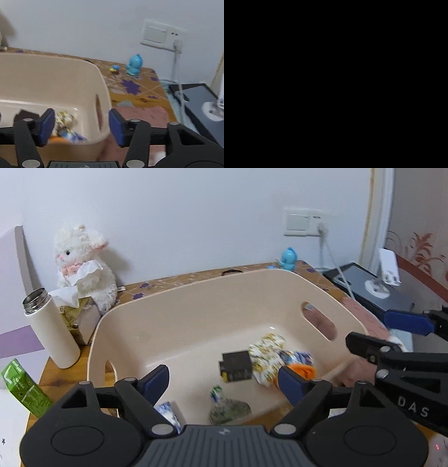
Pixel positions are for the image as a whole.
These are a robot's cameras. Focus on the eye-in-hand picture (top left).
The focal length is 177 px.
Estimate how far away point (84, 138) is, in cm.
28.6
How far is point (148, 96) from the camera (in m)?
0.468
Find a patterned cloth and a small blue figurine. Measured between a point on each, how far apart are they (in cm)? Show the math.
Patterned cloth: pixel (133, 88), depth ≈ 49.6 cm
Small blue figurine: pixel (134, 65), depth ≈ 54.4 cm
Offset across the image ≈ 6.9 cm
Depth offset = 54.4 - 49.6 = 4.8 cm
Straight-line distance = √(offset across the image² + depth offset²) = √(6.9² + 4.8²) = 8.4 cm
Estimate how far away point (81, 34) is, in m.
0.601
